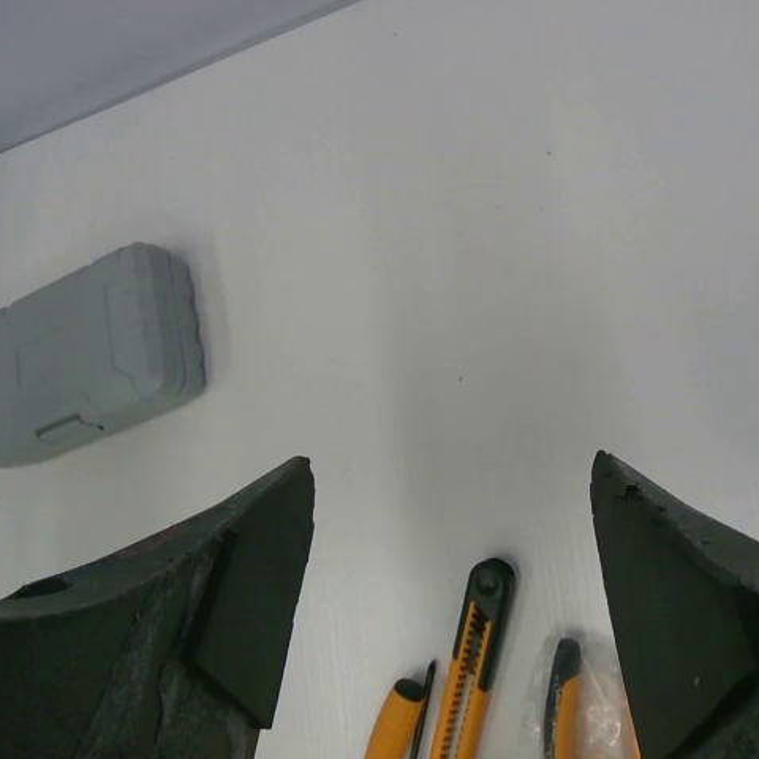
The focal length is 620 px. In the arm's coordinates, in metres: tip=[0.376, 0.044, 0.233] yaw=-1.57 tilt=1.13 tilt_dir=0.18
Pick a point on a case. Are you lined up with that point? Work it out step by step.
Case: at (83, 353)
Where the gripper would land, going straight down: (595, 503)
Offset right in the picture ≈ -0.347 m
Offset up in the picture ≈ 0.105 m
Picture right, in the arm's axes = (cos(yaw), sin(yaw)) = (cos(-1.57), sin(-1.57)) = (0.001, -1.000)
Picture up, in the arm's axes = (-sin(yaw), cos(yaw)) = (1.000, 0.001)
Move = offset right * picture right + offset up * picture up = -0.347 * (0.001, -1.000) + 0.105 * (1.000, 0.001) = (0.105, 0.347) m
Goal = tip + move = (0.376, 0.044) + (0.105, 0.347) = (0.481, 0.391) m
Distance to move = sqrt(0.105^2 + 0.347^2) = 0.363 m
Lined up (within 0.02 m)? 0.363 >= 0.02, so no
